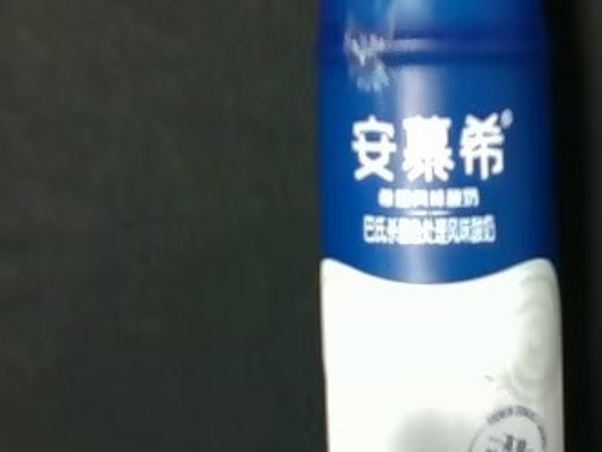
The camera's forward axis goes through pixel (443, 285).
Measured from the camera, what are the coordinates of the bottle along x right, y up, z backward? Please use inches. 0.0, 0.0, -8.3
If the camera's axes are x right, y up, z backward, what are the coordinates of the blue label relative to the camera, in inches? -0.1, 1.0, -8.1
